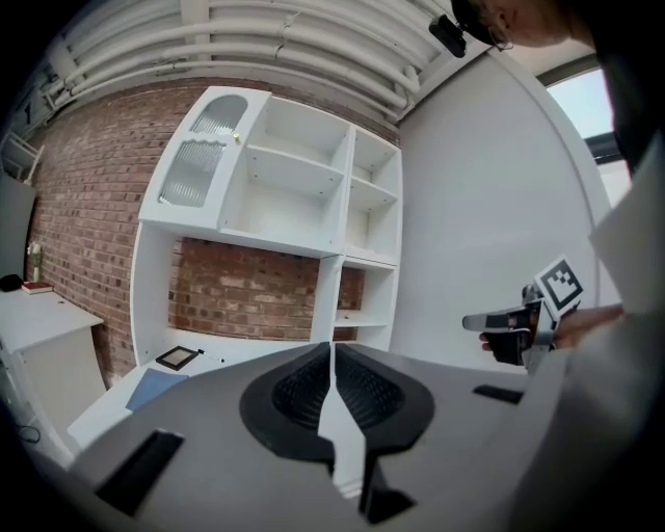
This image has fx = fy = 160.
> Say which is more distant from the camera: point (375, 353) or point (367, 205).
point (367, 205)
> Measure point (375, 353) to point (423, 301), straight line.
about 93.4 centimeters
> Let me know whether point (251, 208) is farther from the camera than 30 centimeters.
yes
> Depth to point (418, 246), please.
about 94.1 centimeters
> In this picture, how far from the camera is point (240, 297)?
about 70.3 centimeters
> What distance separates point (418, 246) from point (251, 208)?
about 98.4 centimeters
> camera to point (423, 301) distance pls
about 84.9 centimeters
